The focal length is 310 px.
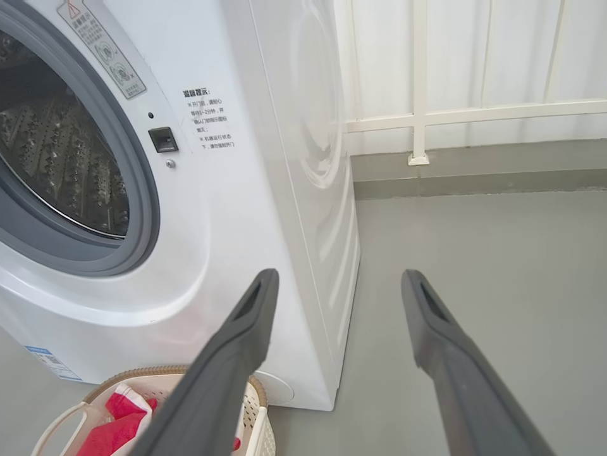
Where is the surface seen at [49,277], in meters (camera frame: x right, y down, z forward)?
(-0.389, 0.076, 0.494)

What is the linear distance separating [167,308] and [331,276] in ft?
0.812

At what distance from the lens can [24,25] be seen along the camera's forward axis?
0.284 metres

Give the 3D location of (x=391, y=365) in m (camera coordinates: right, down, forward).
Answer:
(0.172, 0.271, 0.582)

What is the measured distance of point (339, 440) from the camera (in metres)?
0.485

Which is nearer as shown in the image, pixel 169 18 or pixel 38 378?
pixel 169 18

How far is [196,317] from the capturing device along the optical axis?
0.425m

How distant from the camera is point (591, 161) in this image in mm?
970

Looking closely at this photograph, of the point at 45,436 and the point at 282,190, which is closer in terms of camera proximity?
the point at 282,190

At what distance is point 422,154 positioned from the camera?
1193mm

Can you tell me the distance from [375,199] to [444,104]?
0.433m

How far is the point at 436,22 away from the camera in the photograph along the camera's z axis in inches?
41.09

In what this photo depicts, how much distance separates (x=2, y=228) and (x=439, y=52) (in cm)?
125.4

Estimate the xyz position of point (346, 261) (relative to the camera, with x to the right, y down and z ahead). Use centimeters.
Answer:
(9.2, 7.3, 65.8)

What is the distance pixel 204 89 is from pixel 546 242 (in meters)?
0.924

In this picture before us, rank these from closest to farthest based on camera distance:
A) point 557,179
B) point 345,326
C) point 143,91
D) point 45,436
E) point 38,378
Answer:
point 143,91 < point 45,436 < point 345,326 < point 38,378 < point 557,179

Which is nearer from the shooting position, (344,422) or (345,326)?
(344,422)

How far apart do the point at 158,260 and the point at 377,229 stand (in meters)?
0.730

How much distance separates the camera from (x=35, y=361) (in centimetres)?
79.7

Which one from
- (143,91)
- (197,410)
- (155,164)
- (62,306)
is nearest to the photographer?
(197,410)

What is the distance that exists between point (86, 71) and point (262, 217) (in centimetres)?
19.9

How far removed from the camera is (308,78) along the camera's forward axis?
419 mm

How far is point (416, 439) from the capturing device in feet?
1.510
